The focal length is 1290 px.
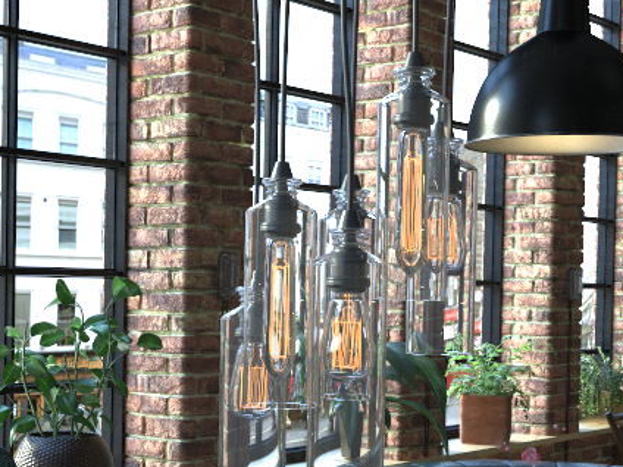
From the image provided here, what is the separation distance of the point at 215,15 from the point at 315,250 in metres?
2.70

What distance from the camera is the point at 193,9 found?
12.9 feet

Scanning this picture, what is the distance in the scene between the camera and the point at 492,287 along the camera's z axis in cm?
599

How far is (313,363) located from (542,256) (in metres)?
4.69

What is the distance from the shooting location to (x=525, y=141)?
3.91m

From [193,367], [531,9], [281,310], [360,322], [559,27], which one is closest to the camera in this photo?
[360,322]

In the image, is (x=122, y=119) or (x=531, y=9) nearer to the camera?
(x=122, y=119)

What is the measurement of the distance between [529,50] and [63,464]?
5.47ft

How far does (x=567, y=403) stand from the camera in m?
5.96

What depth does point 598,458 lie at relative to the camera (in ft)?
20.5

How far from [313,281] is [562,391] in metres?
4.79

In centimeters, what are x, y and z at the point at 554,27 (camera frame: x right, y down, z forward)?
(65, -55, 361)

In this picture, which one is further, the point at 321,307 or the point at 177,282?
the point at 177,282

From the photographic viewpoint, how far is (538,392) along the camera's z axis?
19.2 ft

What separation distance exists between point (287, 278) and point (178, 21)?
8.78 ft

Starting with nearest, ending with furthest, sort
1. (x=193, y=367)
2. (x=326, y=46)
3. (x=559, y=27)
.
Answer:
1. (x=559, y=27)
2. (x=193, y=367)
3. (x=326, y=46)

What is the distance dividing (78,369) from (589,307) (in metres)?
3.84

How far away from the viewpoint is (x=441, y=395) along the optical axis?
4721 millimetres

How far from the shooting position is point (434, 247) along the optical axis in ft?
4.53

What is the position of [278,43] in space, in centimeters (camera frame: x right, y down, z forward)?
(-12, -68, 468)

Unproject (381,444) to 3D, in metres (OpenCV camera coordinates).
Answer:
(0.07, 0.21, 1.29)

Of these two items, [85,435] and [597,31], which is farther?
[597,31]

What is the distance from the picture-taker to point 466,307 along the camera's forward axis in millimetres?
1487
